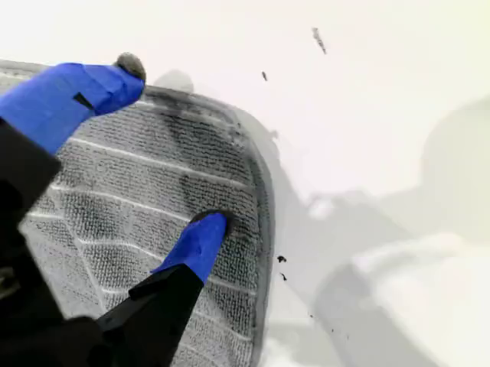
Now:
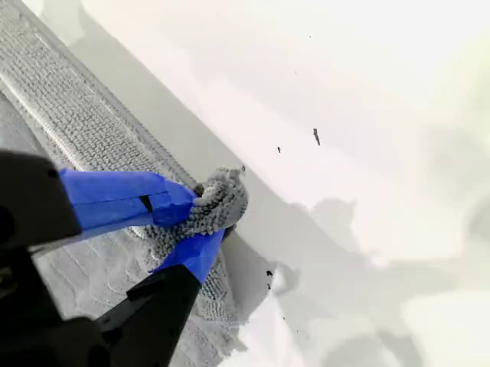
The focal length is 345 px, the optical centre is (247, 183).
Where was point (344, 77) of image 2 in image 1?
out of view
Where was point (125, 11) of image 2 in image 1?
out of view
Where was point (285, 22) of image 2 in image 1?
out of view
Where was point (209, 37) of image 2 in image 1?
out of view
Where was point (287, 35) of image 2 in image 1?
out of view
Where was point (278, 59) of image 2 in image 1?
out of view
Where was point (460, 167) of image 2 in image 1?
out of view
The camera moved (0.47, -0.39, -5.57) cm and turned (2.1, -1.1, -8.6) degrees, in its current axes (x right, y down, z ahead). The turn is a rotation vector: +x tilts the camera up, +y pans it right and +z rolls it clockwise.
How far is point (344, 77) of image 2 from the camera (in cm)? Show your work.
In image 1: out of view, so can't triangulate
Depth ≈ 15.1 cm
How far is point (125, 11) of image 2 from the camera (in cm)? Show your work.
In image 1: out of view, so can't triangulate
Depth ≈ 18.3 cm
